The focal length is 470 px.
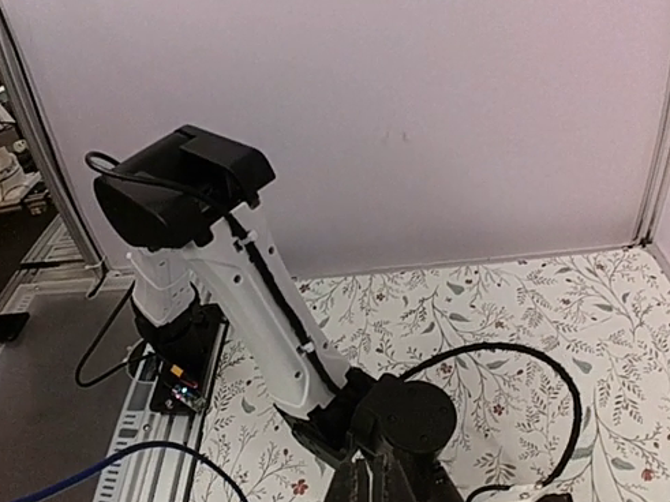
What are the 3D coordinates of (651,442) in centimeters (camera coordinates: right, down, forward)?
(36.8, 23.0, 42.7)

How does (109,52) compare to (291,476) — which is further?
(109,52)

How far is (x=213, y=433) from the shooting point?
21.56 inches

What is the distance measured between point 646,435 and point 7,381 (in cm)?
96.0

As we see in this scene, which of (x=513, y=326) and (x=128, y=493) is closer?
(x=128, y=493)

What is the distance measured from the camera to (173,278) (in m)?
0.462

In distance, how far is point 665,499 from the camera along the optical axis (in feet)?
1.213

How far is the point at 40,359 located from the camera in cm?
68.0

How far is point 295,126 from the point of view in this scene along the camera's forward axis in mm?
654

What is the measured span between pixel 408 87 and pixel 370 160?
12.7cm

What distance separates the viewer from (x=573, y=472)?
0.429 m

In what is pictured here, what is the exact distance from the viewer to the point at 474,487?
0.444m

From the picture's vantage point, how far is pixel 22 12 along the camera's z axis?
0.534 m

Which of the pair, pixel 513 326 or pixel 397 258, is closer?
pixel 513 326

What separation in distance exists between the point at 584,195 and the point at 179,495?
74.8cm

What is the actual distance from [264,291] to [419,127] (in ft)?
1.360

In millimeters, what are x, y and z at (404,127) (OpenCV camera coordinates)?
(99, -177, 647)
